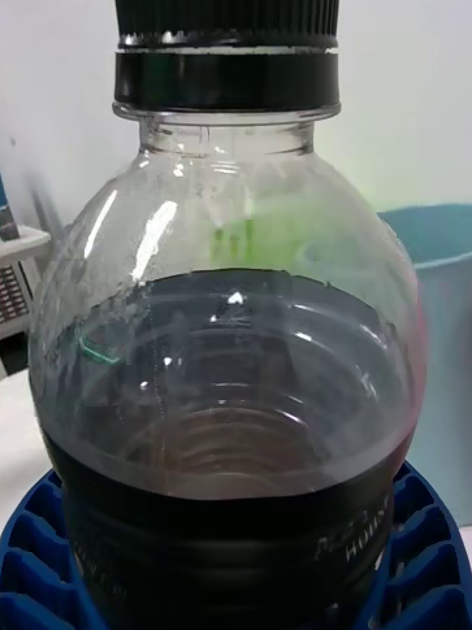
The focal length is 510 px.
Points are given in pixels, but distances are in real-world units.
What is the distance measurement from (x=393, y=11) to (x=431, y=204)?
19.6 centimetres

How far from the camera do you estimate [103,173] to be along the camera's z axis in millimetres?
1335

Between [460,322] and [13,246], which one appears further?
[13,246]

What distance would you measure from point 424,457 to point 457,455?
2.2 centimetres

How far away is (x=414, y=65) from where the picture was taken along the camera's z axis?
477mm

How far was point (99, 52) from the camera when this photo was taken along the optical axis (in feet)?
3.507

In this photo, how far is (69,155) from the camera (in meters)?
1.530

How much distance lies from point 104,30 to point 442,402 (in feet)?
3.272

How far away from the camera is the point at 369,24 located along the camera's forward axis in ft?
1.629

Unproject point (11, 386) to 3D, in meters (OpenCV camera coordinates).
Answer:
(-0.370, 0.117, 0.838)

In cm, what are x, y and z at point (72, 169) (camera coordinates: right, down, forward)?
(-51.3, -45.7, 156.4)

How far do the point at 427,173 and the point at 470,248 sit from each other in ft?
0.400

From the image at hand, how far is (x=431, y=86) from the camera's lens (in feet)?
1.551

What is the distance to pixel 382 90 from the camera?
51.8 centimetres

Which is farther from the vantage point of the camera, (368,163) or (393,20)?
(368,163)

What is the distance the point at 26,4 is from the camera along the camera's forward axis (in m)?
1.321

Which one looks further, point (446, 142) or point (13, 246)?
point (13, 246)

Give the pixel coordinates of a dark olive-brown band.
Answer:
(224, 555)
